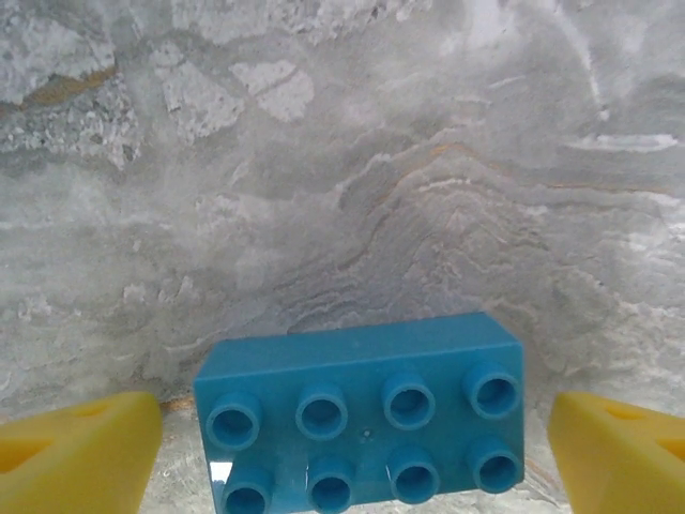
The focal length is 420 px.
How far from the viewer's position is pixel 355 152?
90mm

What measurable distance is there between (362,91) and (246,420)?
69 millimetres

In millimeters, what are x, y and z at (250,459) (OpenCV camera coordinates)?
(-19, 39, 81)

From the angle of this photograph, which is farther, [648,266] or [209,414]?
[648,266]

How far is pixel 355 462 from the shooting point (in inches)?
3.23

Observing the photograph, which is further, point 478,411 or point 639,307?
point 639,307

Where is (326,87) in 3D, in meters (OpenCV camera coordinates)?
(-0.004, -0.035, 0.087)

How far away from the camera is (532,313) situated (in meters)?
0.099

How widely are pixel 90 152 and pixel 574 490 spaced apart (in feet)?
0.398

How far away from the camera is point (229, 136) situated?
8.8 cm

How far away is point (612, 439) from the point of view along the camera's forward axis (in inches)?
2.80

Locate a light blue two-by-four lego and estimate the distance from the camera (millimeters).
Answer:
[365,423], 81 millimeters

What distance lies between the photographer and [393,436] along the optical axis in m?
0.082

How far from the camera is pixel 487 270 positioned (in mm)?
96

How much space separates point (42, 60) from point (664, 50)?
5.09 inches

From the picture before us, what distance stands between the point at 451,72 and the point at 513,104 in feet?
0.050

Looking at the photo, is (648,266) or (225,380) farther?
(648,266)

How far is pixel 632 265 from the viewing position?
0.098 meters
